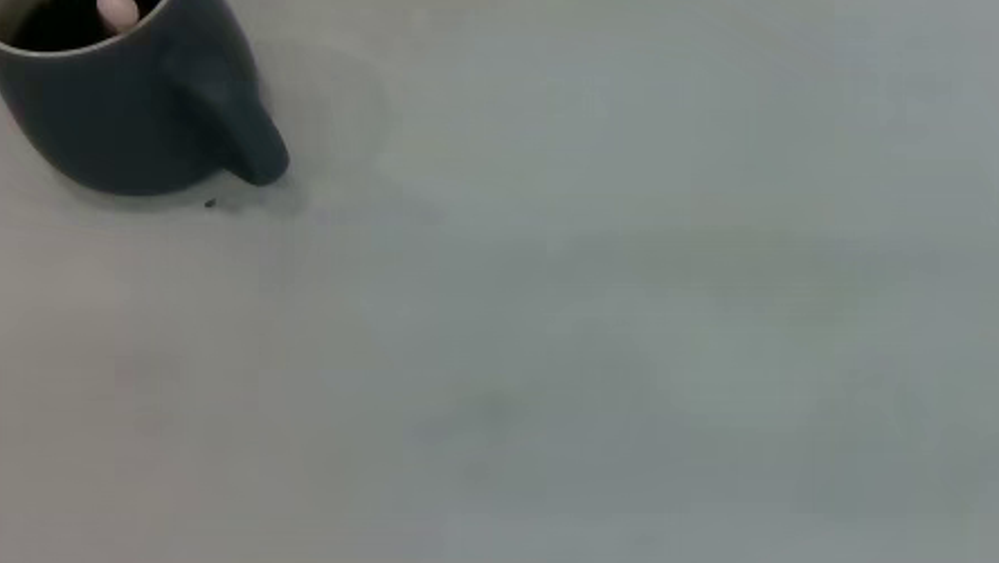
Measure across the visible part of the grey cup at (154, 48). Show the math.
Physical size ~ 9.1 cm
Edges: (17, 118), (230, 11)
Size in pixels = sqrt((230 - 17)**2 + (118 - 11)**2) = 238 px
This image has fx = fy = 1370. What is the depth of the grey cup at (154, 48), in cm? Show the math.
Distance from the camera = focal length * physical size / size in pixels = 1370 * 9.1 / 238 = 52.4 cm
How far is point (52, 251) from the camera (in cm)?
55.7
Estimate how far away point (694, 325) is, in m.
0.541
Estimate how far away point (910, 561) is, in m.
0.495
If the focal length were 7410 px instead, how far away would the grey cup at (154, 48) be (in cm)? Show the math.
Distance from the camera = focal length * physical size / size in pixels = 7410 * 9.1 / 238 = 283.3 cm
